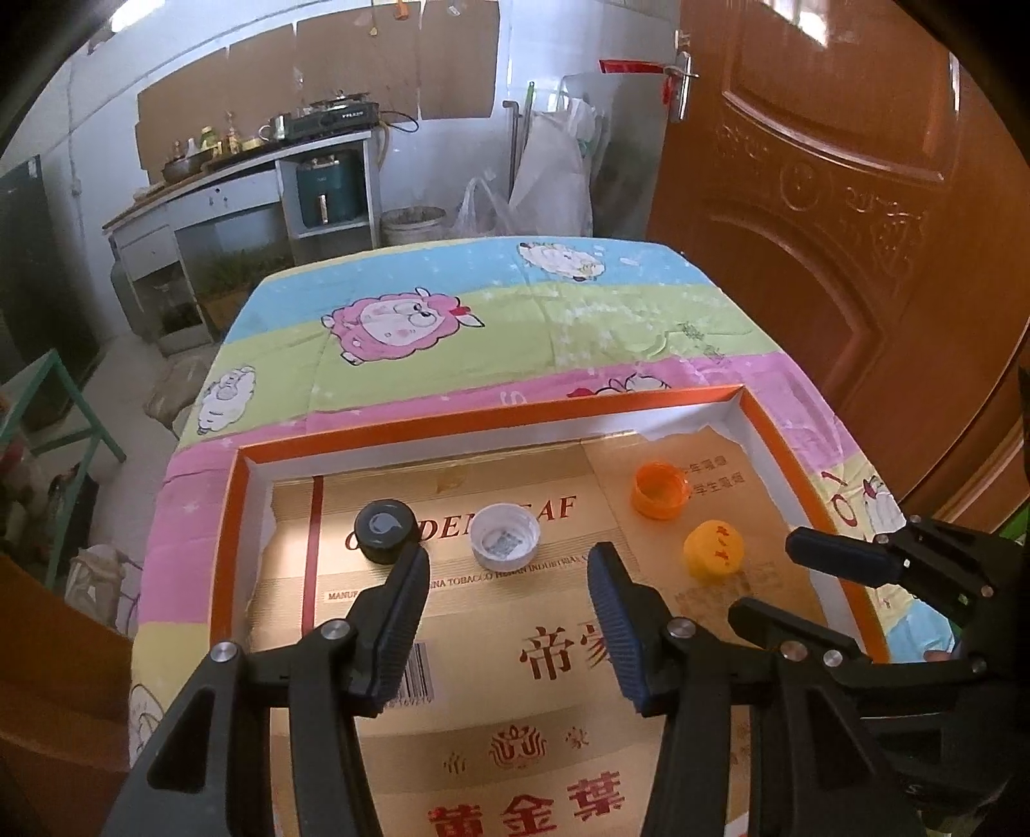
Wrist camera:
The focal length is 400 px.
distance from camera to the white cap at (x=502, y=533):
17.1 centimeters
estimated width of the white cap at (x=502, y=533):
3.0 centimeters
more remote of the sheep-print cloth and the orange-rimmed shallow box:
The sheep-print cloth
